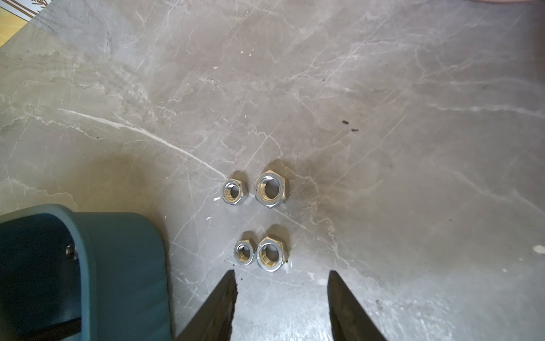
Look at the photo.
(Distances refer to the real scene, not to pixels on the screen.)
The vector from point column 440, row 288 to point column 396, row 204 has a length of 2 in.
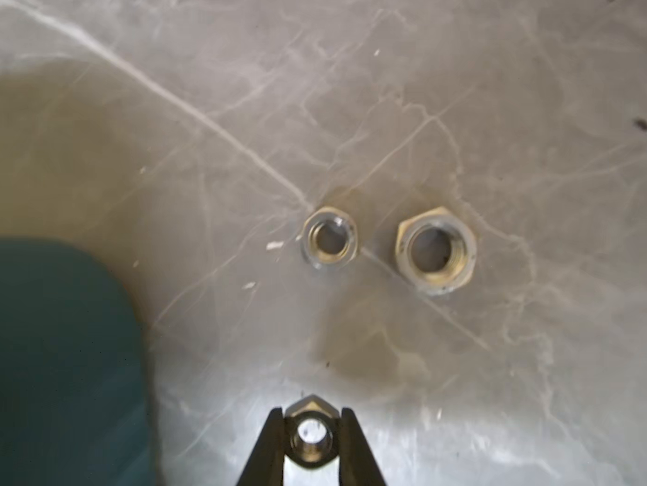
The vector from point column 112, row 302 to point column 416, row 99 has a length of 5 in.
